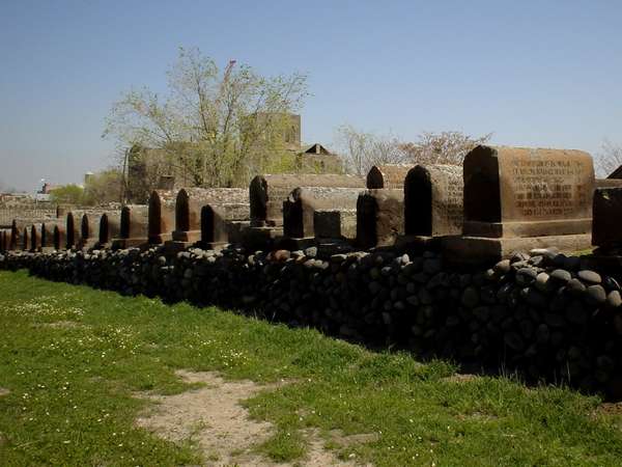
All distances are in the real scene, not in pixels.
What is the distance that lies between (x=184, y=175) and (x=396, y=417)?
27.8 meters

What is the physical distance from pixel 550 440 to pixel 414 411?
107 centimetres

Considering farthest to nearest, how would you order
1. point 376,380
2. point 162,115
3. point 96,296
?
point 162,115 → point 96,296 → point 376,380

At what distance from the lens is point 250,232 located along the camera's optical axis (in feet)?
35.6

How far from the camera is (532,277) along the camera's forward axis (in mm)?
5543

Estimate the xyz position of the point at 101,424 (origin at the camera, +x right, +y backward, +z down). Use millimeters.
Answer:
(-1686, -4840, 1536)

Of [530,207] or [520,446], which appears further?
[530,207]

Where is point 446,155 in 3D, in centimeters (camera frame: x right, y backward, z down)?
(695, -3094, -402)

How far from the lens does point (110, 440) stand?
4504mm

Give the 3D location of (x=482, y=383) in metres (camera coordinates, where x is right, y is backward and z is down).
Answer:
(1.49, -5.22, 1.30)

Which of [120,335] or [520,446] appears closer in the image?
[520,446]

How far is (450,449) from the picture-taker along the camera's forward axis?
4059 mm

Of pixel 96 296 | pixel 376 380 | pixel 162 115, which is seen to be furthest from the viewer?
pixel 162 115

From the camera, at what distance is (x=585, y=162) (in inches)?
282

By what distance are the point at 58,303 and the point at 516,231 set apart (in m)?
9.44

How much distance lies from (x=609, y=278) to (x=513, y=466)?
2.05 m

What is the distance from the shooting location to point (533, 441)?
4082 millimetres

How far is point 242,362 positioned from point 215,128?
2467 cm

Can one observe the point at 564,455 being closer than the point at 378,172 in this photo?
Yes

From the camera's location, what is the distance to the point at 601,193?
5.45 meters

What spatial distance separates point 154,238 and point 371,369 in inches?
359

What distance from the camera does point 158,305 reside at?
1121cm

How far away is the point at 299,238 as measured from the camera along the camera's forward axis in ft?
32.4
